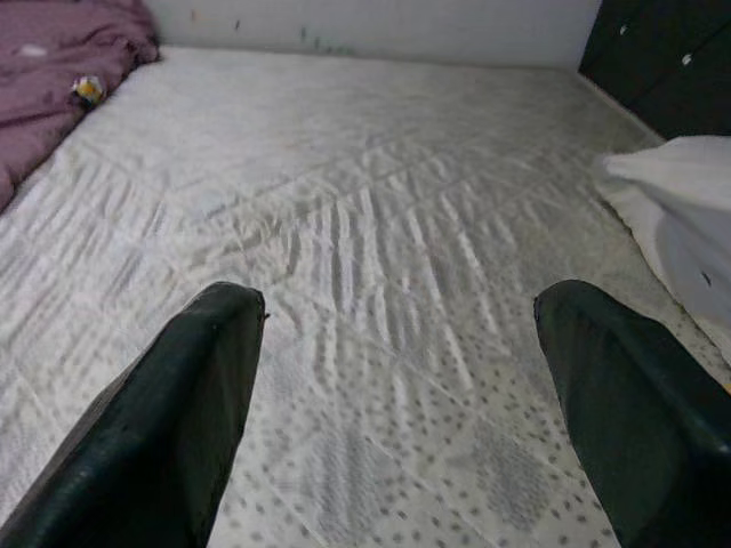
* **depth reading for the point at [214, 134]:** 90.1 cm
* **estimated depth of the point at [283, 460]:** 41.9 cm
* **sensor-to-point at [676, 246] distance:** 63.4 cm
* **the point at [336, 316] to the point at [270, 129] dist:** 53.2 cm
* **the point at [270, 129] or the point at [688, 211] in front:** the point at [688, 211]
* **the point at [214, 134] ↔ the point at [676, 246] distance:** 80.5 cm
